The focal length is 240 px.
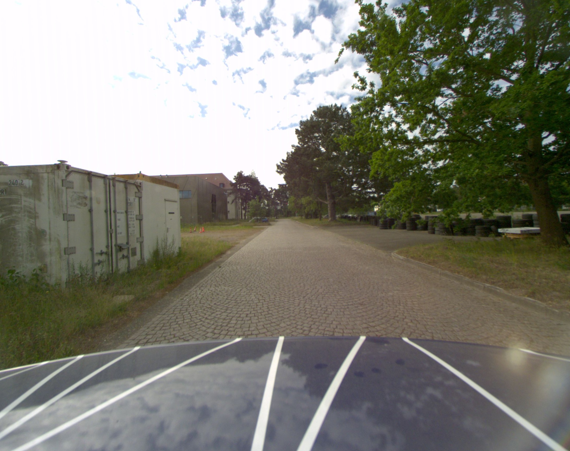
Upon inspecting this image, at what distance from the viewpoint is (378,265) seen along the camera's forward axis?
7.97 metres

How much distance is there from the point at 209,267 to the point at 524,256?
9112 millimetres

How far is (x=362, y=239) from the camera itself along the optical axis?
15300mm

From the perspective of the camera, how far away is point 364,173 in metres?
24.1

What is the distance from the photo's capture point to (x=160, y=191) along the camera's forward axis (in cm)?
791

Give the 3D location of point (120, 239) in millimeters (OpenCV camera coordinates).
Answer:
(-4157, 348, 6047)

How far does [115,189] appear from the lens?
231 inches

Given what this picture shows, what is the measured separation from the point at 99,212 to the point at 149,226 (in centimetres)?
190

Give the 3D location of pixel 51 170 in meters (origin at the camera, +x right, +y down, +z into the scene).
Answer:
(-4.30, -1.02, 4.35)

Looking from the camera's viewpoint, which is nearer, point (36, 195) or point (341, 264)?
point (36, 195)

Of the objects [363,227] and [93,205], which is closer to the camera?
[93,205]

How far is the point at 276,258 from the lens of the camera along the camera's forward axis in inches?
366

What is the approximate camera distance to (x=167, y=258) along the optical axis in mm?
7517

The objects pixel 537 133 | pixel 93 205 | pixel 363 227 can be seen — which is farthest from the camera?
pixel 363 227

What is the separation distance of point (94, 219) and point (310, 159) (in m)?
28.9

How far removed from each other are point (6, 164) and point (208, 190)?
7713 centimetres

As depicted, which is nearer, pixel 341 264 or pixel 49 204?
pixel 49 204

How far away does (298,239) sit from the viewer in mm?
16413

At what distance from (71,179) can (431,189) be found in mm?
10909

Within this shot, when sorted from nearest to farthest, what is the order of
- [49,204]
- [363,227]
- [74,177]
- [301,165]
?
[49,204] → [74,177] → [363,227] → [301,165]

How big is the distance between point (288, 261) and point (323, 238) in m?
8.53

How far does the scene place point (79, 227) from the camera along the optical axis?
15.9 ft

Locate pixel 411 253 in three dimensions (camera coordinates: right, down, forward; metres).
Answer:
(4.58, 1.01, 8.77)
